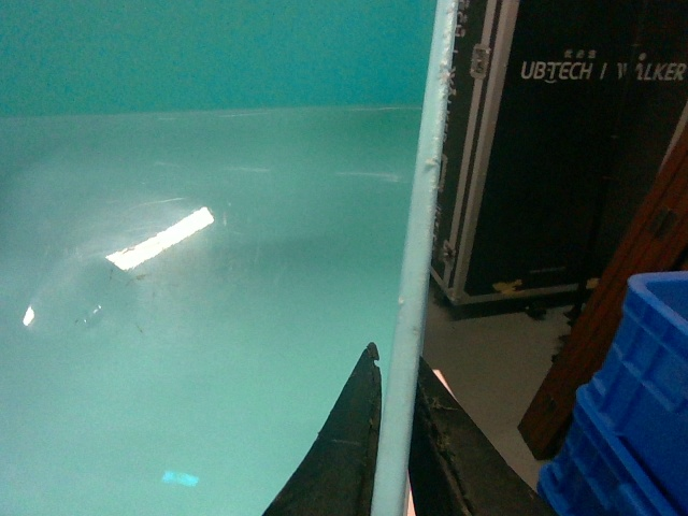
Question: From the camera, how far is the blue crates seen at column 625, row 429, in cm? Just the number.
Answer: 48.7

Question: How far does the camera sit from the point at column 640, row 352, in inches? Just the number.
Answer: 17.9

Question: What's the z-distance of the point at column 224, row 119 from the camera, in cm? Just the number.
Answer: 20.3

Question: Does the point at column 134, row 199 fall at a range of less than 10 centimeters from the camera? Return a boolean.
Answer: False

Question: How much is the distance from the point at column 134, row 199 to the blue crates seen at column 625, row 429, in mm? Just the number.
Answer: 548

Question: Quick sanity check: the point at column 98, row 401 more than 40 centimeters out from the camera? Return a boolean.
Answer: False

